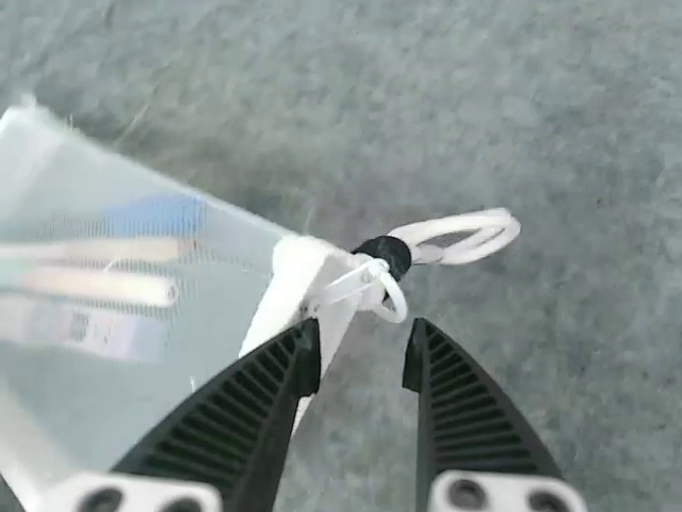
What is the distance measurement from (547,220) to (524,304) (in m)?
0.045

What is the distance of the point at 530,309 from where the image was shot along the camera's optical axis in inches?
9.43

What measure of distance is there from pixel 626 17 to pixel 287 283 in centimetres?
24.6

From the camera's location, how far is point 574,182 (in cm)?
25.1

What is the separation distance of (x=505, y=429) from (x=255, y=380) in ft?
0.177

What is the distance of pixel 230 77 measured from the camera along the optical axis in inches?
10.73

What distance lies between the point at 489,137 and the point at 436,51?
0.191 feet

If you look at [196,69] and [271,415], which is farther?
[196,69]

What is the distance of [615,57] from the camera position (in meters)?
0.259

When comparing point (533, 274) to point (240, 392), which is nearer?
point (240, 392)

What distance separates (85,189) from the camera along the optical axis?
0.256 meters

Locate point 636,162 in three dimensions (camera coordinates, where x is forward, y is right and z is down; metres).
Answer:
(0.251, 0.149, -0.049)

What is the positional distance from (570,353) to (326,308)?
14.5cm

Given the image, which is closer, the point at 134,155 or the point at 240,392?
the point at 240,392

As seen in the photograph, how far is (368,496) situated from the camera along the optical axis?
228mm

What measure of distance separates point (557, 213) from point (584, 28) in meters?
0.105

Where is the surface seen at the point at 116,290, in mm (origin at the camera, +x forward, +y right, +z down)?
(230, -111, 16)

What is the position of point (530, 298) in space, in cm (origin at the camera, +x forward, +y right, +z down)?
(24.1, 9.0, 2.1)

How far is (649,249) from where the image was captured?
0.243 meters

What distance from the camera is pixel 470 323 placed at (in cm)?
24.0

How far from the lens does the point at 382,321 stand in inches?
9.55
